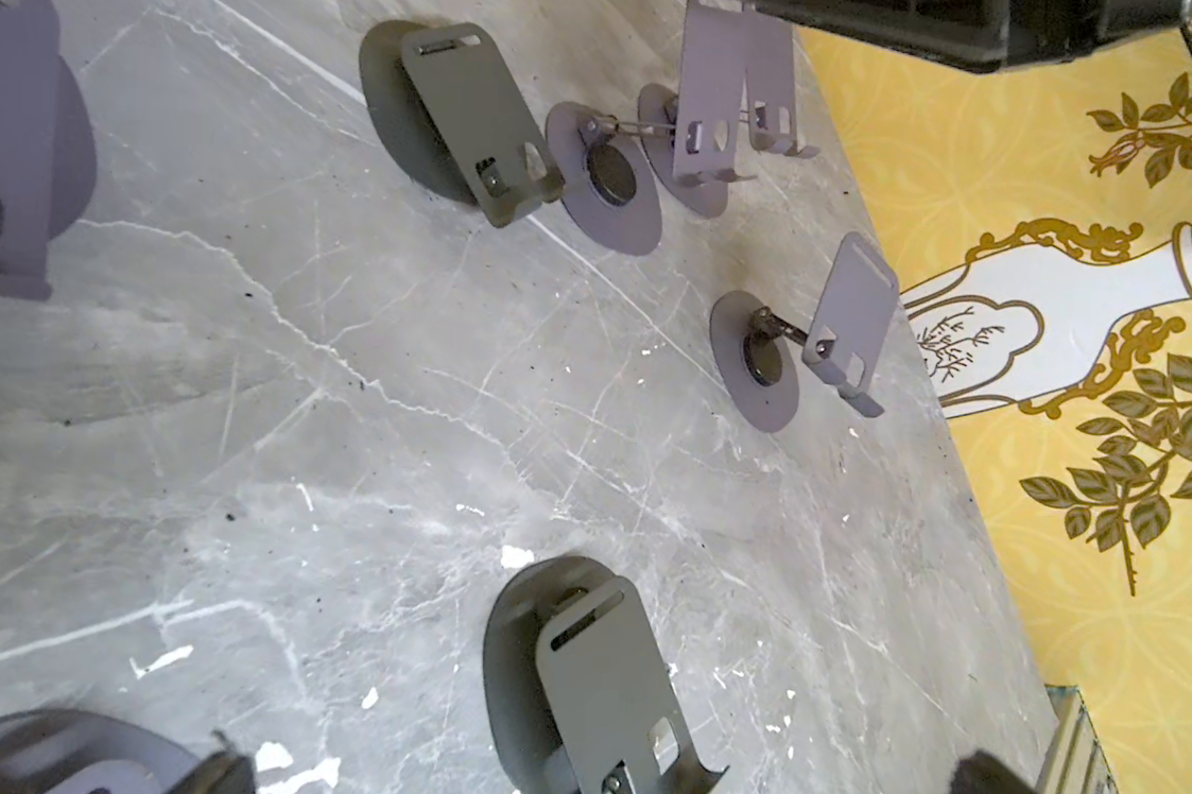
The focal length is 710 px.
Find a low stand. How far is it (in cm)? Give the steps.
Pixel: (581, 698)
Endpoints: (502, 765), (670, 683)
Span in pixels = √((670 - 502)² + (765 - 683)²) = 187 px
Physical span ≈ 7.0 cm
Distance = focal length · physical span / span in pixels = 710 · 7.0 / 187 = 26.6 cm
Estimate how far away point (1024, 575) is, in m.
0.66
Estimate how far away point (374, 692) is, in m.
0.22
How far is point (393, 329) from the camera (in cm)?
26.4
